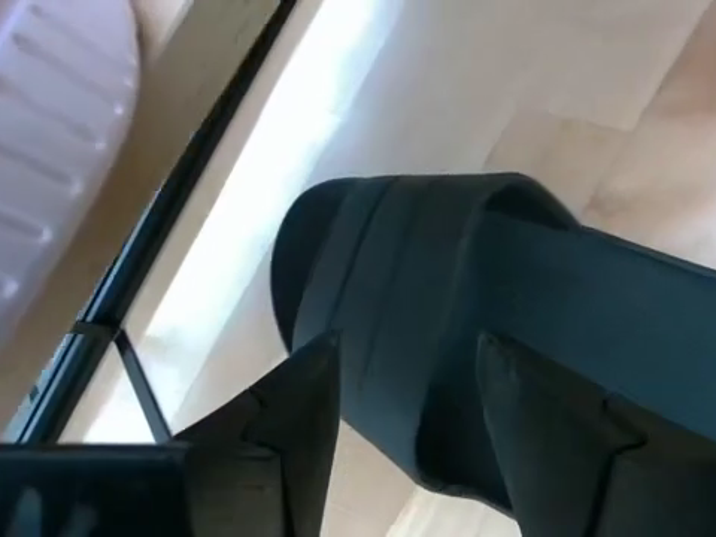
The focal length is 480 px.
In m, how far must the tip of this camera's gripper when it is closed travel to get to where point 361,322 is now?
0.04

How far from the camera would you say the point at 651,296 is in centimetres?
13.6

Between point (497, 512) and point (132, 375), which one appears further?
point (132, 375)

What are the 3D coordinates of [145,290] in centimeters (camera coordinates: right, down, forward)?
(-14.5, 1.5, 32.8)

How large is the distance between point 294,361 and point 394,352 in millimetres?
55

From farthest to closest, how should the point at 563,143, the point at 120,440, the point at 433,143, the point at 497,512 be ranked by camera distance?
the point at 120,440 > the point at 433,143 > the point at 563,143 > the point at 497,512

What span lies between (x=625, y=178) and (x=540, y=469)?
0.14m

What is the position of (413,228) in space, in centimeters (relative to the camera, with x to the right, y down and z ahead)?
(1.7, -1.2, 14.6)

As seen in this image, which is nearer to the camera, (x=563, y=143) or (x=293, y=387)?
(x=293, y=387)

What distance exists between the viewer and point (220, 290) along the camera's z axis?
283mm

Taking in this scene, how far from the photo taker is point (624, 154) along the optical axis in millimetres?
175

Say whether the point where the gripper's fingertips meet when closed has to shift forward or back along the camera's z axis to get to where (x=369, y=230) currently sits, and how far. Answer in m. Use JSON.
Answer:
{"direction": "forward", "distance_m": 0.048}

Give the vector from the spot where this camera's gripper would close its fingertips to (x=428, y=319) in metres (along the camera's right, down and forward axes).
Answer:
(0.010, -0.006, 0.025)

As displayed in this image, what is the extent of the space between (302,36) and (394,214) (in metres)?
0.21

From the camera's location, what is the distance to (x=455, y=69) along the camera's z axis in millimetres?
231

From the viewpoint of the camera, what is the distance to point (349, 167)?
0.827 ft

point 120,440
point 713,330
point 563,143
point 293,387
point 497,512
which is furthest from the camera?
point 120,440

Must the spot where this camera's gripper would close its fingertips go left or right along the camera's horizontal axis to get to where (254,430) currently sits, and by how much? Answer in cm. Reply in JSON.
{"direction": "left", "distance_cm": 2.3}

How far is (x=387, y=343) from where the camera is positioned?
0.14 m

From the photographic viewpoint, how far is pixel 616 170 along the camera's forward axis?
17.4 centimetres

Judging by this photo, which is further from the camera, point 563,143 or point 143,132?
point 563,143

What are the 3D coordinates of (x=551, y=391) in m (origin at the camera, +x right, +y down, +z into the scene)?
(0.030, 0.019, 0.075)

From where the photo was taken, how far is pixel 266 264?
0.27 m

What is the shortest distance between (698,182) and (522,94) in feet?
0.26

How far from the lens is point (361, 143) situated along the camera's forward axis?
25.2 centimetres

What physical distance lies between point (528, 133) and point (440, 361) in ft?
0.38
